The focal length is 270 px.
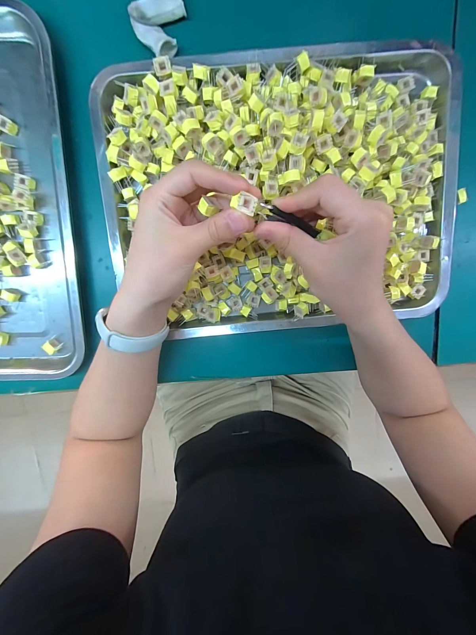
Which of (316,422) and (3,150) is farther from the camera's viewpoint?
(316,422)

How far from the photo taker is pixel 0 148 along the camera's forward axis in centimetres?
29.0

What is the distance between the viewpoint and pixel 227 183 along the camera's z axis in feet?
0.62

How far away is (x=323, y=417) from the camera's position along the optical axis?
475 millimetres

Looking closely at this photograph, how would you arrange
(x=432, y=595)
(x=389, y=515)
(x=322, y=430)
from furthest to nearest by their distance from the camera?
(x=322, y=430) > (x=389, y=515) > (x=432, y=595)

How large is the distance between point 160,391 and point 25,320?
0.925ft

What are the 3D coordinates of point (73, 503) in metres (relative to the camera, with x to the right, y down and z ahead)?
(-0.143, 0.163, 0.233)

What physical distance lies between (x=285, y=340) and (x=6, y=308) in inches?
13.80

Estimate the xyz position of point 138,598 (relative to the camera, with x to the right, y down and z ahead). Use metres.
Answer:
(-0.068, 0.191, 0.182)

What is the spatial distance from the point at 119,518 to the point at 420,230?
44.4 centimetres

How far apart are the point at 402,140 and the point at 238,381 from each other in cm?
33.3

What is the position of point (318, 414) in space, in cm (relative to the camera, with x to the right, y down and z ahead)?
(14.5, 17.2, 47.7)

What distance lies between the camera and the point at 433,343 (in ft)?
1.16

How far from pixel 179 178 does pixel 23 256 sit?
0.24 metres

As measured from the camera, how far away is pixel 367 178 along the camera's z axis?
10.75 inches

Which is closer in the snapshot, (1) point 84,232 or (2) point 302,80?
(2) point 302,80

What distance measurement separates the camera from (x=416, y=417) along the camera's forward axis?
0.32 m

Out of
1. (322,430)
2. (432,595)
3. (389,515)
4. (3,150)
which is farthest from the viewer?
(322,430)

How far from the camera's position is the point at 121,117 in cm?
27.9

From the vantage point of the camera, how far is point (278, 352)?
0.35 metres

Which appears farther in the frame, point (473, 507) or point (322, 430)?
point (322, 430)

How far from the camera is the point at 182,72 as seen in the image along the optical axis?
10.58 inches

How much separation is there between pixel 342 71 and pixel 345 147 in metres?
0.08
